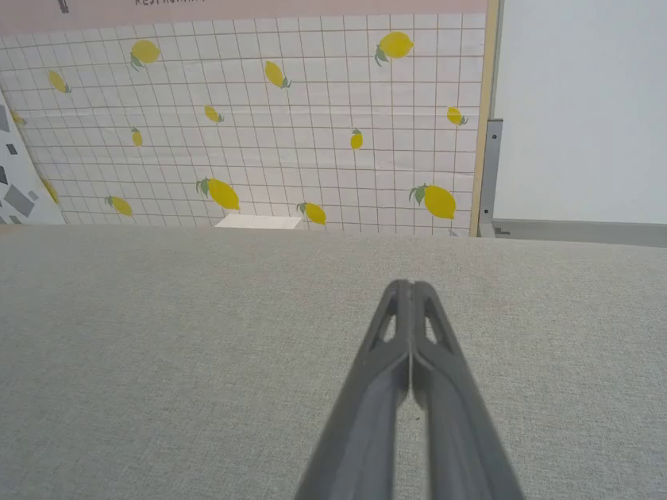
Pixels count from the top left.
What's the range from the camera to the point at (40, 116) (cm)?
117.6 cm
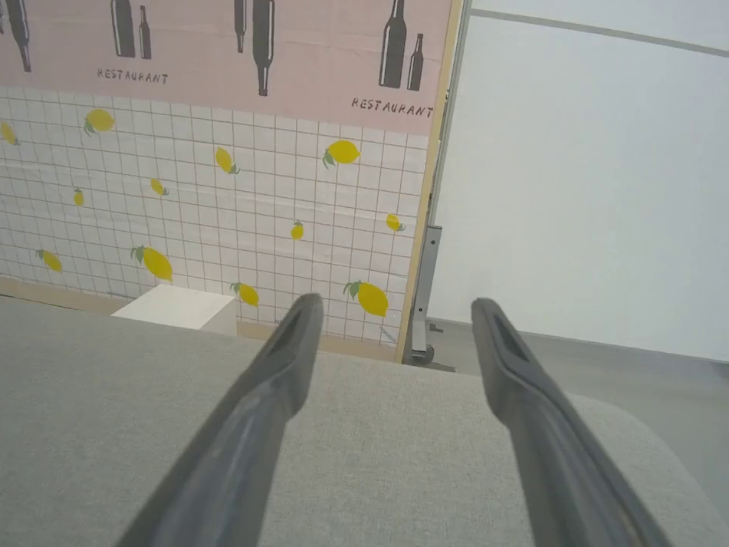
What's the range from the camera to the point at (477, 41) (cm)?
88.2 cm
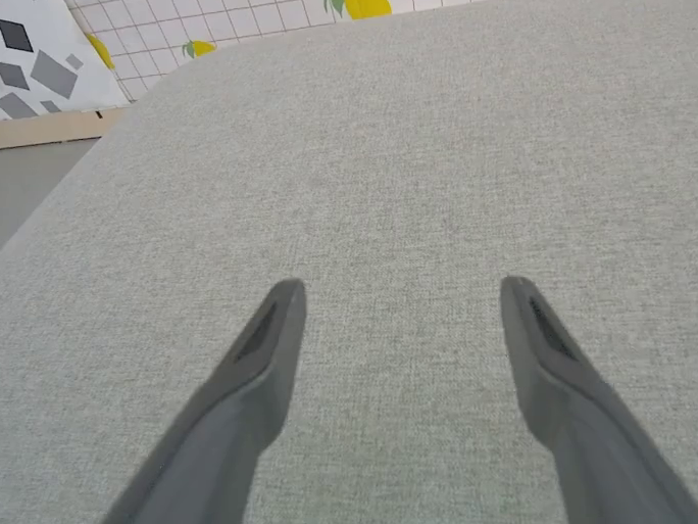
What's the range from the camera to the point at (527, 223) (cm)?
19.3 cm
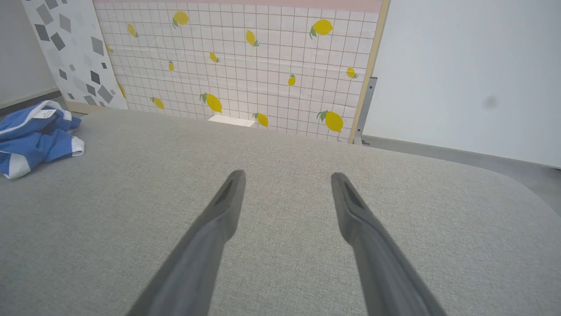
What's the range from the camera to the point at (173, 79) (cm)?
106.1 cm
